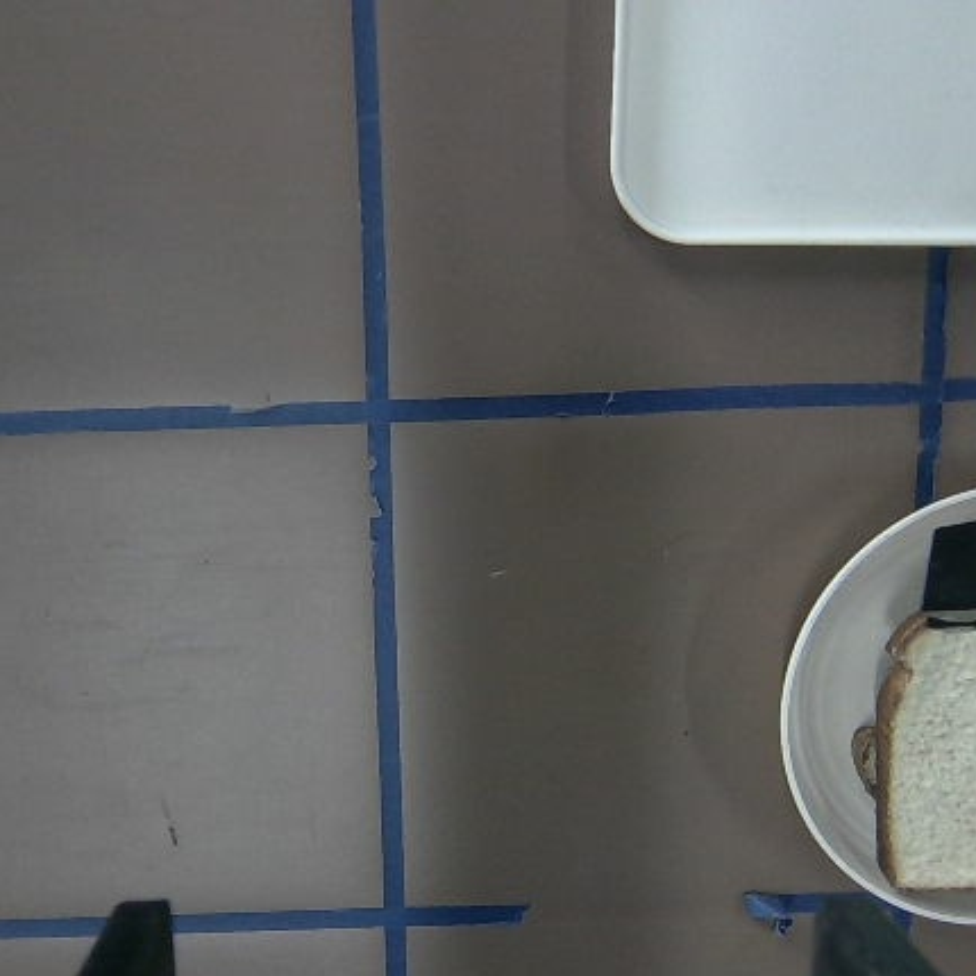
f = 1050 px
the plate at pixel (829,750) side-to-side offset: Right: 180 mm.
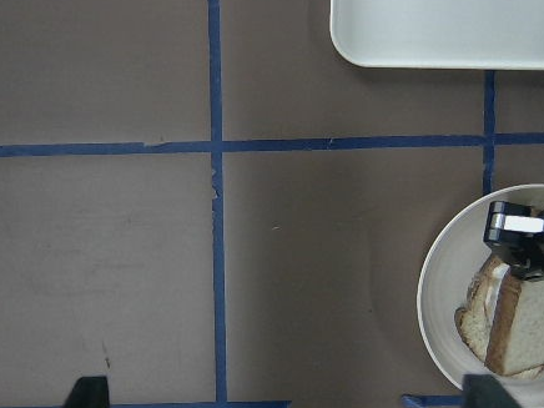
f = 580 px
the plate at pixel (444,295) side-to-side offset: Right: 172 mm.
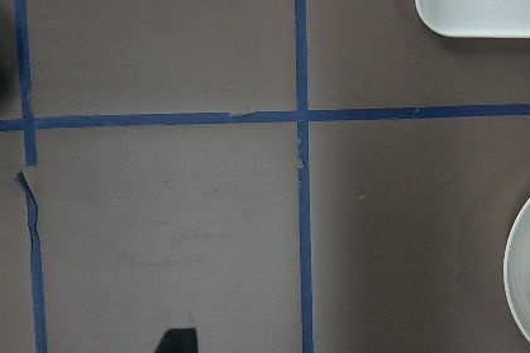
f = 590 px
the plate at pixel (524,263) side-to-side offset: Right: 160 mm.
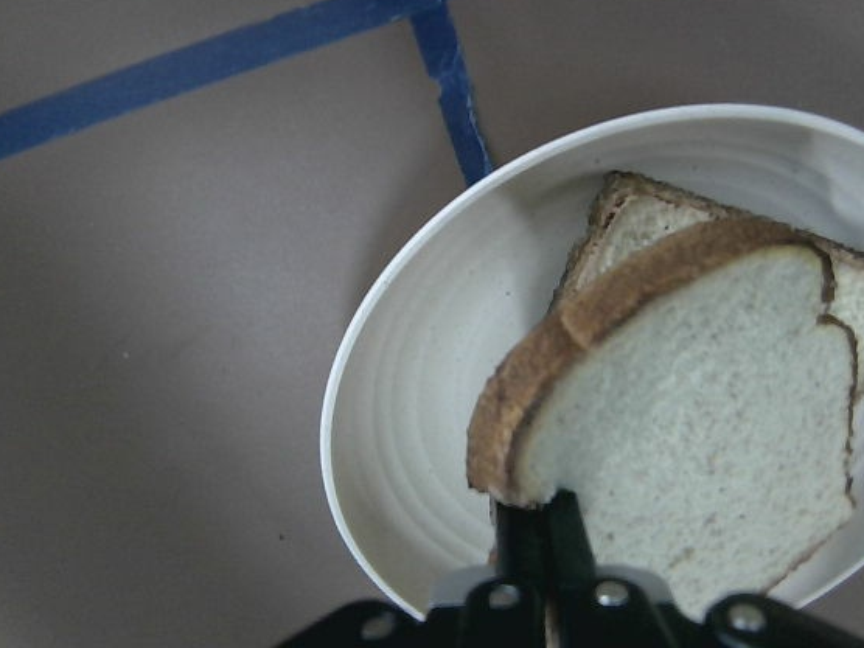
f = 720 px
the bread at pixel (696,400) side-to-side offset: Right: 40 mm.
